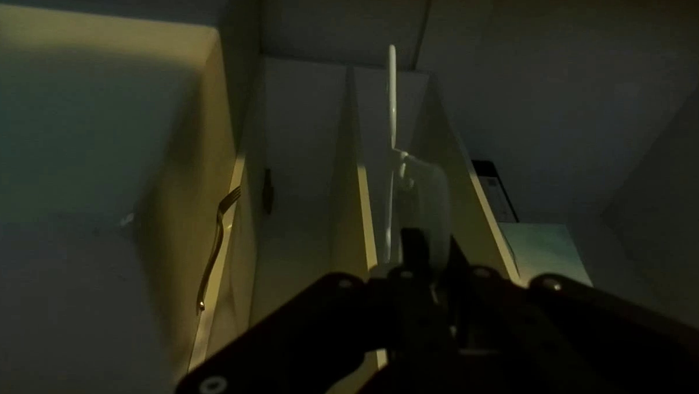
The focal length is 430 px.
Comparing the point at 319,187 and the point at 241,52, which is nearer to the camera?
the point at 241,52

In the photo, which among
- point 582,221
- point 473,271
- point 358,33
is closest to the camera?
point 473,271

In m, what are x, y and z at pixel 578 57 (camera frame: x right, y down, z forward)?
(0.504, -0.307, 0.946)

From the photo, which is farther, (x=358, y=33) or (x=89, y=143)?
(x=358, y=33)

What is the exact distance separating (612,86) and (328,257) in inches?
30.39

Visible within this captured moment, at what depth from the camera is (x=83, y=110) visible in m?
0.303

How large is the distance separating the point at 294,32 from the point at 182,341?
0.688m

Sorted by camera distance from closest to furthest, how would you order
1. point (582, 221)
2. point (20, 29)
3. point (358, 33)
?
point (20, 29) < point (358, 33) < point (582, 221)

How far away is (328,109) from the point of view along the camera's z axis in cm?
97.4

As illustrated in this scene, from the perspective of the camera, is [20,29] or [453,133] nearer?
[20,29]

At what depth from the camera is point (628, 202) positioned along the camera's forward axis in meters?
1.174

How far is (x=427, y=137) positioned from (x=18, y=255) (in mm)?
760

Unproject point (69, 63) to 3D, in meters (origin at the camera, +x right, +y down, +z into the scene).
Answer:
(-0.224, -0.107, 0.340)

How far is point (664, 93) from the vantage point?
1011mm

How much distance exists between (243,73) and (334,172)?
0.434 m

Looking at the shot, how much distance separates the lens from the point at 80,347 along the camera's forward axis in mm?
314

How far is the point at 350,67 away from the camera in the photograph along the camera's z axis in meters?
0.903

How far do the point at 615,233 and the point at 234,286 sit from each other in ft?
3.621

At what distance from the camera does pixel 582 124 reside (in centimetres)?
105.9

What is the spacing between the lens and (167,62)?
368 mm

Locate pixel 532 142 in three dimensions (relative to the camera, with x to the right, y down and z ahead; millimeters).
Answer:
(466, -140, 1092)

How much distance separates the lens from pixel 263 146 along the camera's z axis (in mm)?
941

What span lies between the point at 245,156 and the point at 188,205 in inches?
11.49
